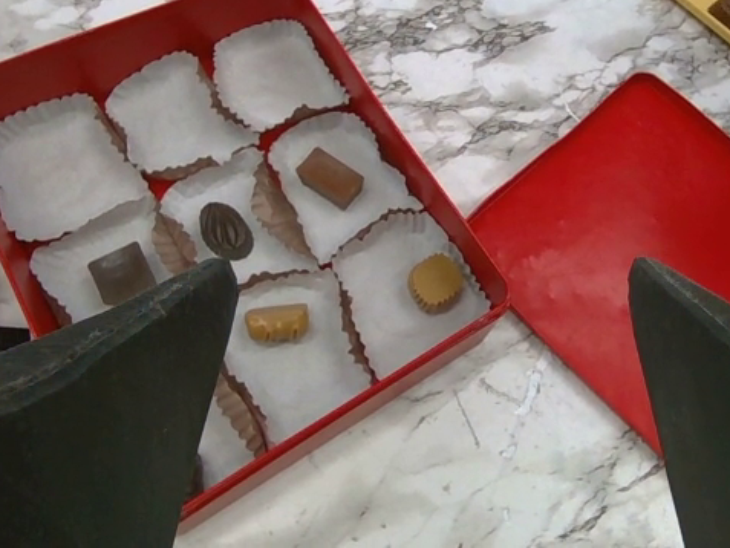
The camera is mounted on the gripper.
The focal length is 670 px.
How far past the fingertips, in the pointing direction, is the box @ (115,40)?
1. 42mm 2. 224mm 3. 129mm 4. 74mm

2

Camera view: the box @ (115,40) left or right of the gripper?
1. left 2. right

1

